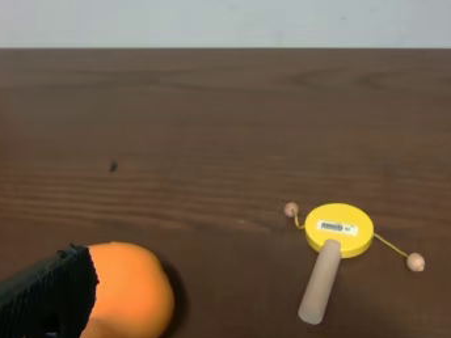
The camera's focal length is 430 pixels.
(1) Say the depth of the barcode label at (331,225). I need it in mm.
Solution: 310 millimetres.
(2) So is the barcode label at (331,225) left of the fingers, or right of them?
Solution: Right.
